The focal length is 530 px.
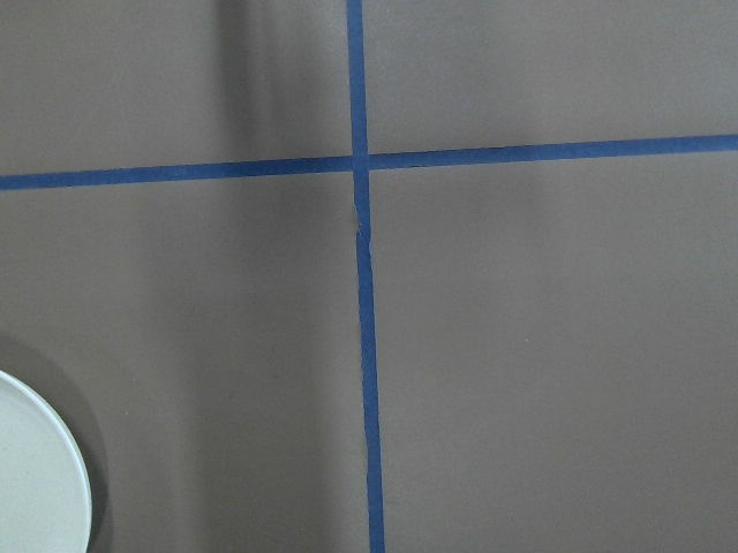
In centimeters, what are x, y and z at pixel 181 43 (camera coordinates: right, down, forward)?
(-12.4, -15.3, 35.1)

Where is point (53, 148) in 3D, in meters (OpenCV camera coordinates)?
(-0.213, -0.085, 0.357)

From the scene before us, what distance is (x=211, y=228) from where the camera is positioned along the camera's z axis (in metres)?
0.354

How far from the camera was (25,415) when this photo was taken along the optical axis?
0.360 m

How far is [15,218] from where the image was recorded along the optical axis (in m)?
0.360

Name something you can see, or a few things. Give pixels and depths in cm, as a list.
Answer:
- plate (35, 485): 36.3 cm

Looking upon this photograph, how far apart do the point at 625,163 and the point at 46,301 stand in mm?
394

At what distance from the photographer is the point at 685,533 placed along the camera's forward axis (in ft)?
1.140

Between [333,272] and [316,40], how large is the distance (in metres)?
0.151

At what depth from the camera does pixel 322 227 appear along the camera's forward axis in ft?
1.152

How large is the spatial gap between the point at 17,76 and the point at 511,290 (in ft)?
1.178

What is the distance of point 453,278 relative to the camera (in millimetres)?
348

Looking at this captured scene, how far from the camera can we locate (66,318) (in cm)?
36.1

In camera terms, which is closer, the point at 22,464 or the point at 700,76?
the point at 700,76

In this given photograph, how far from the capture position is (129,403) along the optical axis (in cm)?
36.1

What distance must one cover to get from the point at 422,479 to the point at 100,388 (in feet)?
0.740

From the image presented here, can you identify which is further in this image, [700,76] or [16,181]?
[16,181]
